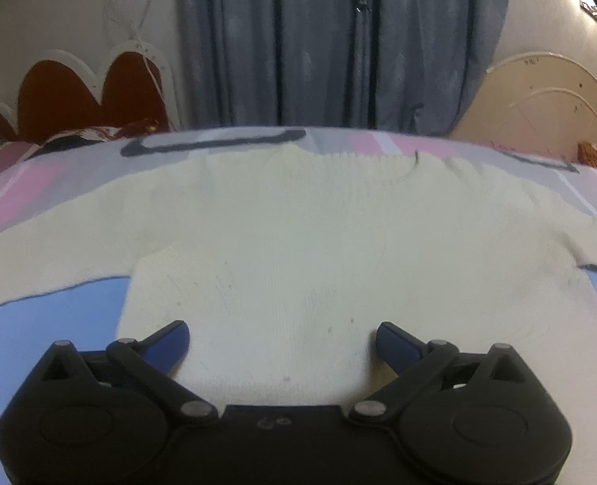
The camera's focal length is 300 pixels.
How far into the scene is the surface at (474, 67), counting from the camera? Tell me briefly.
896 mm, roughly.
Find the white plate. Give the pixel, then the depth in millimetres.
I don't see any white plate in this image.
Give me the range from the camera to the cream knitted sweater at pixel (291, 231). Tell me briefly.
The camera is 213 mm from the cream knitted sweater at pixel (291, 231).
